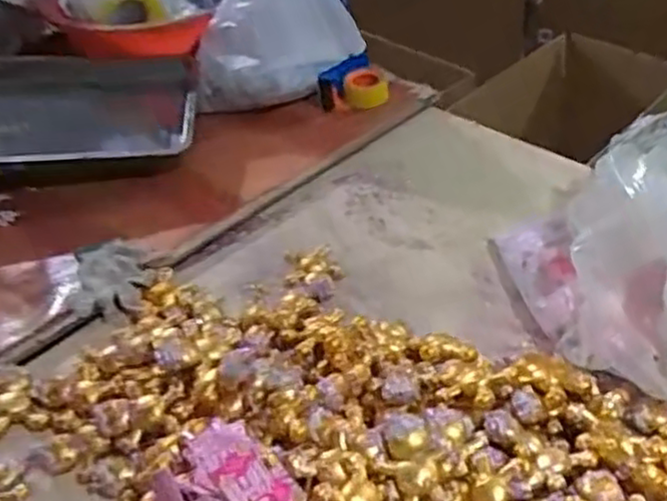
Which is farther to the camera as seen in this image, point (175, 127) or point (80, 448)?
point (175, 127)

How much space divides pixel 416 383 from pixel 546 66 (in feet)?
4.42

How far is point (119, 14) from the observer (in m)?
1.71

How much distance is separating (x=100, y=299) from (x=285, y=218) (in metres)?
0.31

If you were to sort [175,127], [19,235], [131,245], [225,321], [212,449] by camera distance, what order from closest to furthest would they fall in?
1. [212,449]
2. [225,321]
3. [131,245]
4. [19,235]
5. [175,127]

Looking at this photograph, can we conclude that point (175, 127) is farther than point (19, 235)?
Yes

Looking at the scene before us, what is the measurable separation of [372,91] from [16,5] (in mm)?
779

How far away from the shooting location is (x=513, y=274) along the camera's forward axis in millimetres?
1039

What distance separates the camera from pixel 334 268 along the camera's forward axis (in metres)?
1.12

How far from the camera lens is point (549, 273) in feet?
3.18

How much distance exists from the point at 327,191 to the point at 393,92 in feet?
1.11

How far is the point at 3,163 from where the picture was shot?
135.1 centimetres

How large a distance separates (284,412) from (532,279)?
15.99 inches

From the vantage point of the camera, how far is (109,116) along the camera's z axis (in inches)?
63.56

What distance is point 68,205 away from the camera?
1.41 meters

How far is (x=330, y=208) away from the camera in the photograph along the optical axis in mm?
1264

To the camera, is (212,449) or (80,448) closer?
(212,449)

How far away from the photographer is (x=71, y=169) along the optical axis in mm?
1357

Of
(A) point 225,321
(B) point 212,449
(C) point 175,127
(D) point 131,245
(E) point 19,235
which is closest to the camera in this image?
(B) point 212,449

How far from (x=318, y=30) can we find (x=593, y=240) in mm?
890

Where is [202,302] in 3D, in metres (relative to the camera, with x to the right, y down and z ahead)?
(-0.176, 0.073, 1.053)

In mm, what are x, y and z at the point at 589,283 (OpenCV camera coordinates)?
(336, 44, 921)

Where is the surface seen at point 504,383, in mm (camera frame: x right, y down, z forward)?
(203, 158, 841)
